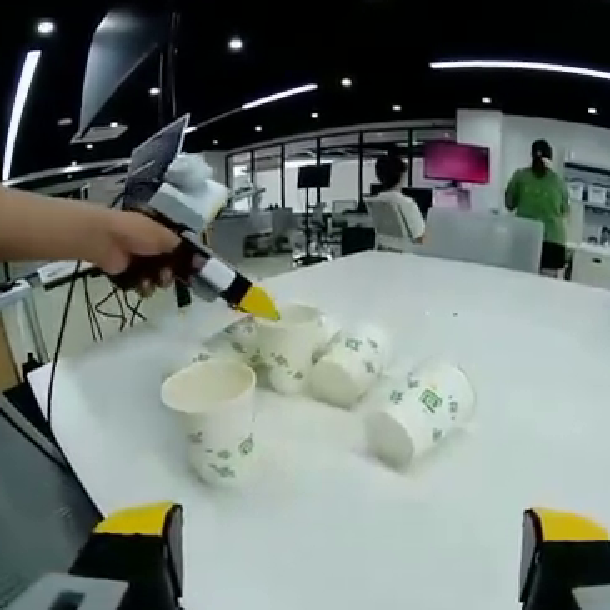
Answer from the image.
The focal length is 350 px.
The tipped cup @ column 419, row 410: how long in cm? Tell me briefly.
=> Best guess, 10.0cm.
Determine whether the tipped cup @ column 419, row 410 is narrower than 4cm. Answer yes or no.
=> No
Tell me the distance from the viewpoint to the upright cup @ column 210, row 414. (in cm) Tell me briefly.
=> Looks like 20.9cm.
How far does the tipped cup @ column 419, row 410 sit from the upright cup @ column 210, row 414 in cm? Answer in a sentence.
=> The distance is about 15.1cm.
